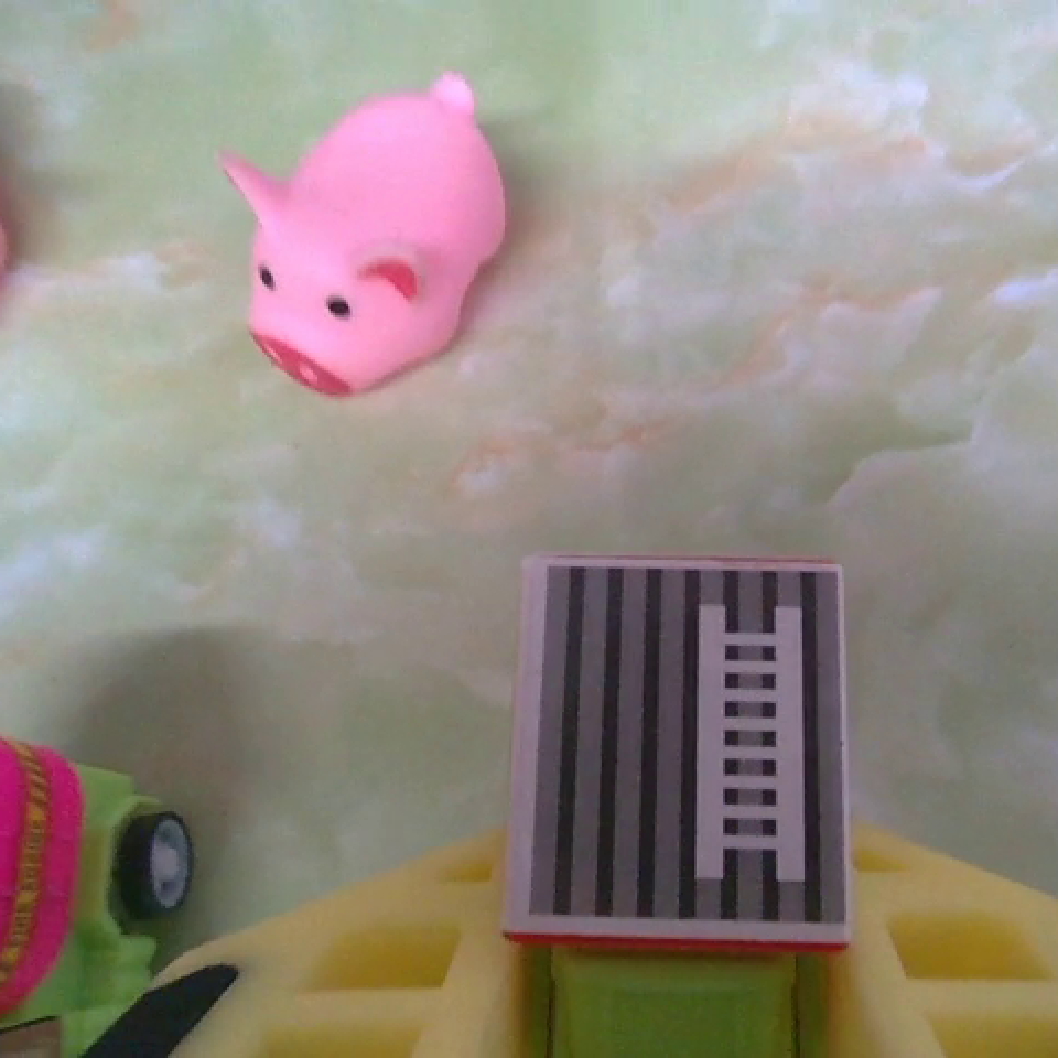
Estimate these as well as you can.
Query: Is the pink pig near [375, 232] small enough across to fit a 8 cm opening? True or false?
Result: true
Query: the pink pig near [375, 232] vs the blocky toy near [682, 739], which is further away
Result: Between the pink pig near [375, 232] and the blocky toy near [682, 739], the object deeper in the scene is the pink pig.
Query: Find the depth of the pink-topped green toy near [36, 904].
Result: The pink-topped green toy near [36, 904] has a depth from the camera of 9.0 cm.
